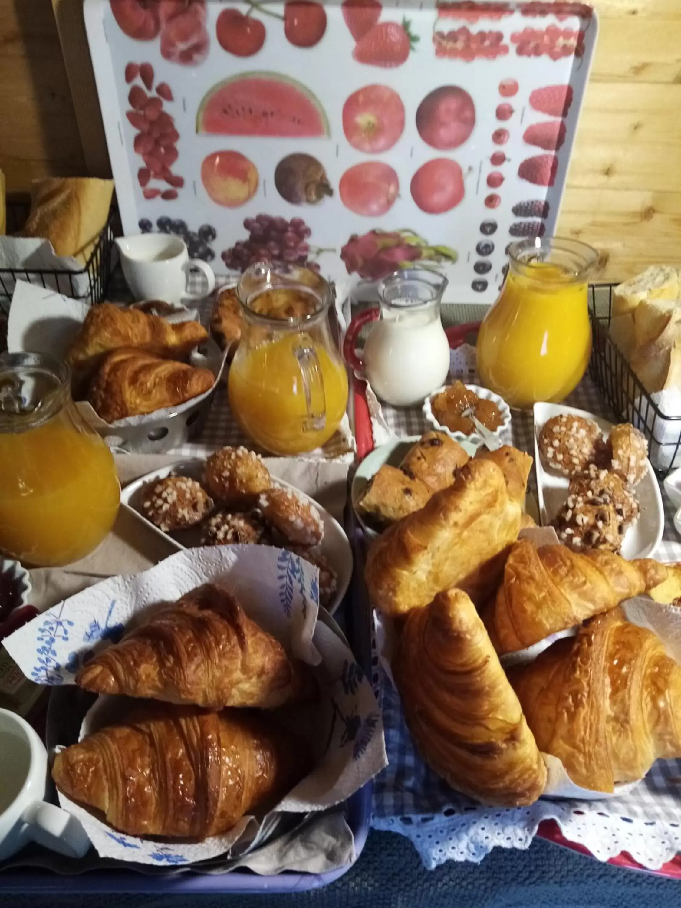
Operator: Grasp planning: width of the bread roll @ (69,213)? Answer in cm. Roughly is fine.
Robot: 8 centimetres.
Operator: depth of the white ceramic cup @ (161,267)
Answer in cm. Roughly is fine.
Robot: 92 centimetres.
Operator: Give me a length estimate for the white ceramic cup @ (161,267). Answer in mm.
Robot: 103 millimetres.
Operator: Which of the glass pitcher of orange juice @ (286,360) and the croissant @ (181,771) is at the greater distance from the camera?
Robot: The glass pitcher of orange juice.
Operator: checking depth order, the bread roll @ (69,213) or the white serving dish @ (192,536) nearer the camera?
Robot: The white serving dish.
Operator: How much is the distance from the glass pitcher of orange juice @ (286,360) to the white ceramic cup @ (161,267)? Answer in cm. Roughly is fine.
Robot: 23 centimetres.
